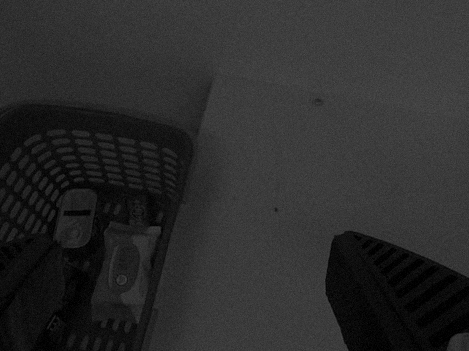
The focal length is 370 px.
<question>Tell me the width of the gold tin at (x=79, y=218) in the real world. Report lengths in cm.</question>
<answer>6.2</answer>
